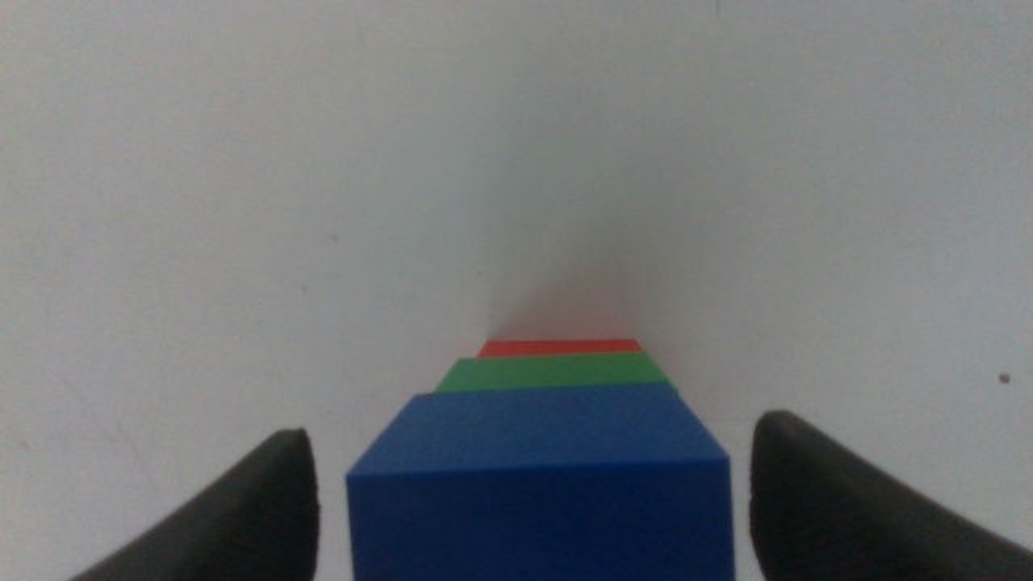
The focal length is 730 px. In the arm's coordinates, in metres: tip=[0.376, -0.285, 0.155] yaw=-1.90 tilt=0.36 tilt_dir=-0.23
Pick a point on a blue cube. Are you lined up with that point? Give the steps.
Blue cube: at (541, 483)
Going straight down, the gripper lands at: (547, 468)
Offset right in the picture ~ -0.001 m
Offset up in the picture ~ -0.003 m
Picture right, in the arm's axes = (cos(yaw), sin(yaw)) = (cos(-1.90), sin(-1.90)) = (-0.323, -0.946)
Picture up, in the arm's axes = (-sin(yaw), cos(yaw)) = (0.946, -0.323)
Move = offset right * picture right + offset up * picture up = -0.001 * (-0.323, -0.946) + (-0.003) * (0.946, -0.323) = (-0.003, 0.002) m
Target = tip + move = (0.376, -0.285) + (-0.003, 0.002) = (0.373, -0.283) m
Length of the move = sqrt((-0.003)**2 + 0.002**2) = 0.004 m
Lined up (within 0.02 m)? 0.004 < 0.02, so yes
